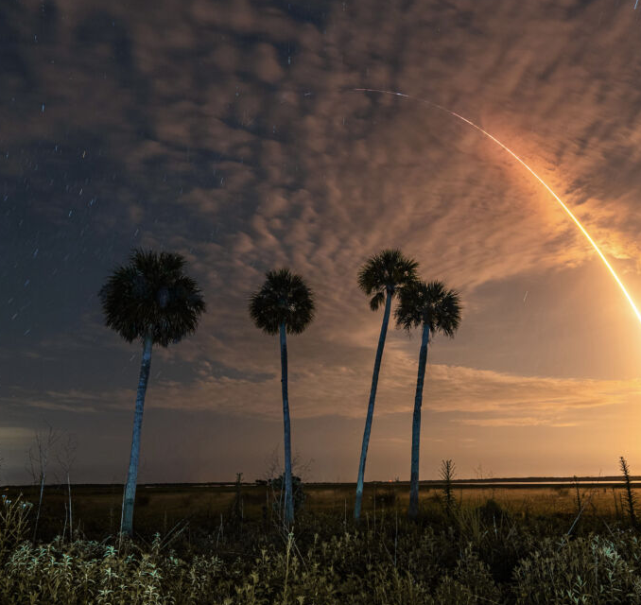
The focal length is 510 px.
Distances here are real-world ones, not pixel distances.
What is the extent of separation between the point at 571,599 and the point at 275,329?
2994 centimetres

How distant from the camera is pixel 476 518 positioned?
11975 mm

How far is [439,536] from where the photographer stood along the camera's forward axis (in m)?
13.4

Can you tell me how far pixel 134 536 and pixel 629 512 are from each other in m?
22.6

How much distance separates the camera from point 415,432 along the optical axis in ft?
99.0

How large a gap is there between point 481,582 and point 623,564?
6.22 ft

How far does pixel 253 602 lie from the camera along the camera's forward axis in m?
6.20

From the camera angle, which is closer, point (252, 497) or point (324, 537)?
point (324, 537)

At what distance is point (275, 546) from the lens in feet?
37.9

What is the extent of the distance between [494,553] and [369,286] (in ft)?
82.8

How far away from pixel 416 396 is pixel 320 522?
14.4 metres

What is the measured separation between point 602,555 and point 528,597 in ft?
5.06

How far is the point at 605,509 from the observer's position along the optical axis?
27.7m

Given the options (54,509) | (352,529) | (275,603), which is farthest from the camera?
(54,509)

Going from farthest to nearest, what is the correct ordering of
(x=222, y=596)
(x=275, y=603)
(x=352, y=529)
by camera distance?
(x=352, y=529) → (x=222, y=596) → (x=275, y=603)

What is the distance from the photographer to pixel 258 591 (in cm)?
667

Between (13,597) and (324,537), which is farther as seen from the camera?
(324,537)

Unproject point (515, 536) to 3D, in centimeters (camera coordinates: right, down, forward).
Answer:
(415, 498, 1038)

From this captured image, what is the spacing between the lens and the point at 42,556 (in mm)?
7718

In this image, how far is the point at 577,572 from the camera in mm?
6709

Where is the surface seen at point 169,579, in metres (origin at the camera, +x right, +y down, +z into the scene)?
(-2.39, 4.42, 7.96)

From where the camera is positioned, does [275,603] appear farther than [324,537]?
No

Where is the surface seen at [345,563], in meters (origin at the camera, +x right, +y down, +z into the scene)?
(0.46, 4.80, 9.07)
